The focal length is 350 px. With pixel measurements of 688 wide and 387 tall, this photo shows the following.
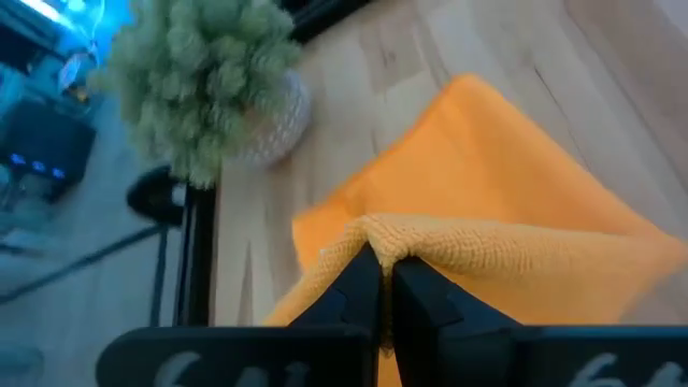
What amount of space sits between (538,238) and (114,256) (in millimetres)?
2456

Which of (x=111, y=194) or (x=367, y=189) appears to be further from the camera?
(x=111, y=194)

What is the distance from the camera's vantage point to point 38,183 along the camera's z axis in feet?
8.80

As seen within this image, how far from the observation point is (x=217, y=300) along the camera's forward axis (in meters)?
0.29

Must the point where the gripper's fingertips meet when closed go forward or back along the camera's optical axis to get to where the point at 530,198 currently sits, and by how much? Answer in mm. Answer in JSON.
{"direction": "forward", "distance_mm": 68}

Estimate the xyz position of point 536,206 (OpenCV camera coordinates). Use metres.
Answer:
(0.095, 0.005, 0.174)

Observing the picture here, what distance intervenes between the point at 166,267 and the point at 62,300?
101.7 cm

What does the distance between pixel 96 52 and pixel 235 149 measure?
428.7 centimetres

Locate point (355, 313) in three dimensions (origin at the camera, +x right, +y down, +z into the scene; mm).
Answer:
(1, 21, 62)

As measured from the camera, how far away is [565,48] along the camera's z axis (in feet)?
0.70

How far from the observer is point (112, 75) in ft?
0.73

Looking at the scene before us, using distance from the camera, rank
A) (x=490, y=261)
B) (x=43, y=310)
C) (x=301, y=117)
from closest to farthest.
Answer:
(x=490, y=261)
(x=301, y=117)
(x=43, y=310)

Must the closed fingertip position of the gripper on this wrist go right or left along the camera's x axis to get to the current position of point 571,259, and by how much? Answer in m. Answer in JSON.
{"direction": "right", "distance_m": 0.064}

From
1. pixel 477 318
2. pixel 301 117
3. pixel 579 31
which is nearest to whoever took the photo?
pixel 477 318

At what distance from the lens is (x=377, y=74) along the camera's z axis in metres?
0.29

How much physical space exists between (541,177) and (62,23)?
484.7 cm

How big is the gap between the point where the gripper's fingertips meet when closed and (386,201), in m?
0.12

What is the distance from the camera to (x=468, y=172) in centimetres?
20.8

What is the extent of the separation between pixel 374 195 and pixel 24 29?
454.2 centimetres

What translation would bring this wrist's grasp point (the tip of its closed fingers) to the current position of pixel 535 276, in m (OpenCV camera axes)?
(0.050, 0.006, 0.000)

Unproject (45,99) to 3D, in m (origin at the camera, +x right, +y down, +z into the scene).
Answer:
(-2.482, -0.803, 2.831)

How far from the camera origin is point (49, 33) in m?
3.40

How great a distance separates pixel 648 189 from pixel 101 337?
7.636 ft

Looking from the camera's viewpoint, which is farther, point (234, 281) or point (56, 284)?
point (56, 284)

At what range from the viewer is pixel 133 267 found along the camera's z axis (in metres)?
1.91

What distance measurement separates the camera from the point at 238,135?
0.786ft

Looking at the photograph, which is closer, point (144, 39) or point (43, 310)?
point (144, 39)
